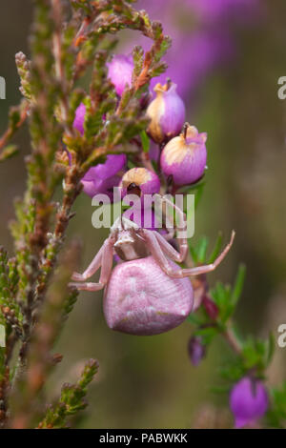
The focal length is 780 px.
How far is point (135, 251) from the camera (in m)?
0.068
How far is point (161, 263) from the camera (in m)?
0.067
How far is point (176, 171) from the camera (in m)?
0.069
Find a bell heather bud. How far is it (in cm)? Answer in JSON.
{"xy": [165, 113], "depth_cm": 6.9}
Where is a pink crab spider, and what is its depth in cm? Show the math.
Pixel: (144, 278)
Edges: (73, 274), (213, 269)
Apparent size = √((213 - 73)² + (274 - 269)²) = 140 px
Actual size ≈ 1.2 cm
Depth = focal length · actual size / apparent size = 780 · 1.2 / 140 = 6.7 cm
